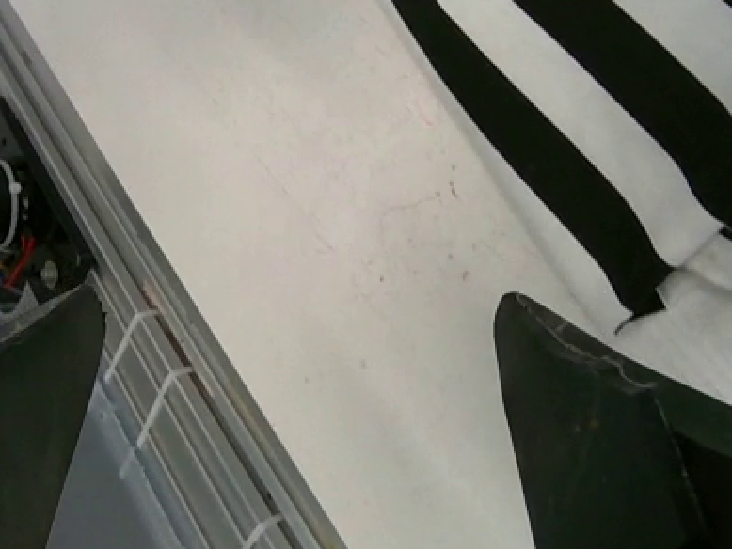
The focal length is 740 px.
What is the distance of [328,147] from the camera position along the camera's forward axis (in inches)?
12.87

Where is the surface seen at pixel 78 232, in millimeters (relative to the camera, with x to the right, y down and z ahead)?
(-195, -29, 489)

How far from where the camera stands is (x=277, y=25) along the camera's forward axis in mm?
346

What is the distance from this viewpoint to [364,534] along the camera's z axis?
32.6 cm

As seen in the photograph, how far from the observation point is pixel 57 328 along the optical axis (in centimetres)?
12.5

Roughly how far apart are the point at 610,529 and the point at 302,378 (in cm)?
26.0

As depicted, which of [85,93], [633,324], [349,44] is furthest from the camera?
[85,93]

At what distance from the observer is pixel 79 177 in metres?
0.49

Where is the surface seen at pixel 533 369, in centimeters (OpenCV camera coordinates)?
(2.8, 1.6, 12.7)

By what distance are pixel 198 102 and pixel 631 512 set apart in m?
0.35

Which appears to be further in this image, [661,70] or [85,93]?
[85,93]

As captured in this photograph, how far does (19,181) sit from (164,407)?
21.0 centimetres

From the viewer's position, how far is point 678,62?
0.21 meters

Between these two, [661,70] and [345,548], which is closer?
[661,70]

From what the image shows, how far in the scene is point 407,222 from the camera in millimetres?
300

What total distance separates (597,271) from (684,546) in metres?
0.18

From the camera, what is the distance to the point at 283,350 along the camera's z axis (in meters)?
0.35

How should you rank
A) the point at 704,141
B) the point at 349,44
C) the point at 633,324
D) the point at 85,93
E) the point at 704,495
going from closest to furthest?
the point at 704,495, the point at 704,141, the point at 633,324, the point at 349,44, the point at 85,93

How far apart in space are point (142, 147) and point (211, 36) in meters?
0.09

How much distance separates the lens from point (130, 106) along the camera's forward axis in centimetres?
43.6

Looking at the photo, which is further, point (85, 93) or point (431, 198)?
point (85, 93)

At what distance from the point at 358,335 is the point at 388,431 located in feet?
0.14

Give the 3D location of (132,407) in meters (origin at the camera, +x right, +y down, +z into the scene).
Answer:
(-0.144, 0.082, 0.454)
